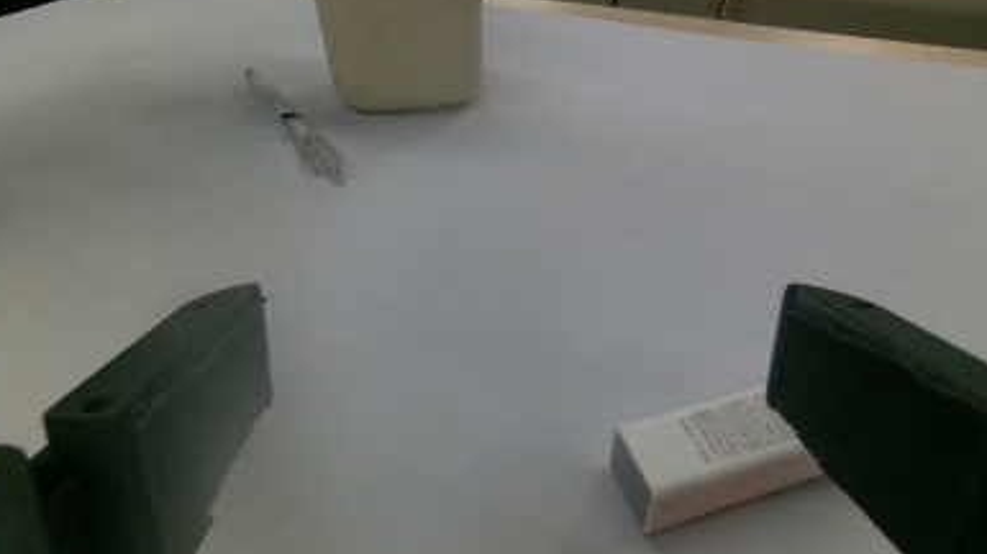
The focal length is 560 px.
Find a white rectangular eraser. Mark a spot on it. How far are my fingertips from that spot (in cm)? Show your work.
Where the fingertips would meet: at (512, 301), depth ≈ 11.2 cm
White rectangular eraser: at (708, 455), depth ≈ 12.6 cm
Forward = object depth - fingertip depth = 12.6 - 11.2 = 1.4 cm
Right of the fingertips ≈ 4.6 cm
Down from the fingertips ≈ 3.6 cm
Straight-line distance = √(forward² + right² + down²) = √(1.4² + 4.6² + 3.6²) = 6.0 cm
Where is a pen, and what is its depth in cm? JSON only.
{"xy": [319, 157], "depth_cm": 27.1}
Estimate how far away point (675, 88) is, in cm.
31.9
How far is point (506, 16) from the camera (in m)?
0.424
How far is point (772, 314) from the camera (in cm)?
18.6
